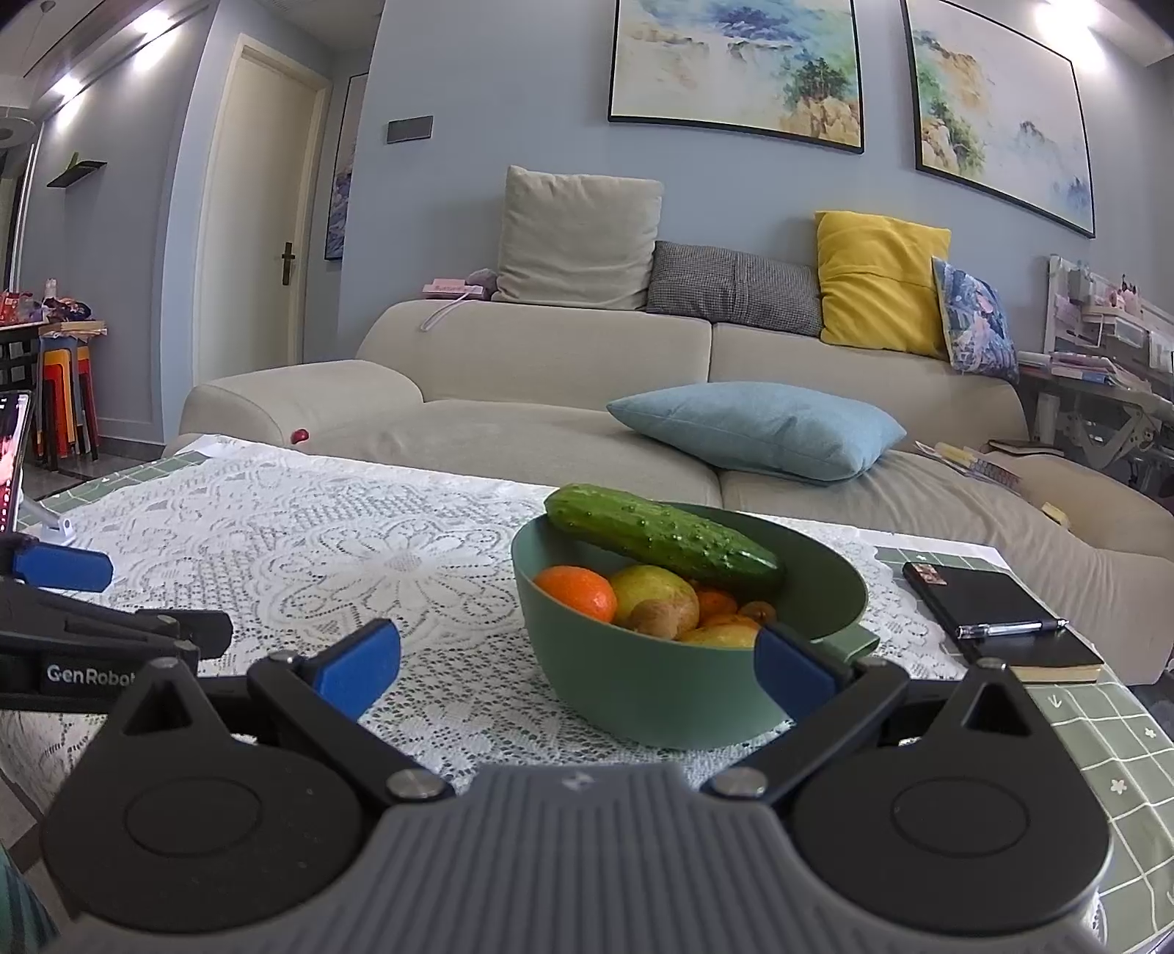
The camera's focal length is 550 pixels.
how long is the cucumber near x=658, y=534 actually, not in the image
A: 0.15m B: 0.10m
A: 0.15m
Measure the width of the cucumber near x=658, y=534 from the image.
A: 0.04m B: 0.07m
A: 0.04m
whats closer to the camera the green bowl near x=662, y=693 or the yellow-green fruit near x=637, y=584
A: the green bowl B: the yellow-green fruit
A: the green bowl
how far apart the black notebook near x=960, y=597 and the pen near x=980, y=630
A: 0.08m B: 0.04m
A: 0.08m
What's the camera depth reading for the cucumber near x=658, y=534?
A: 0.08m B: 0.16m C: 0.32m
C: 0.32m
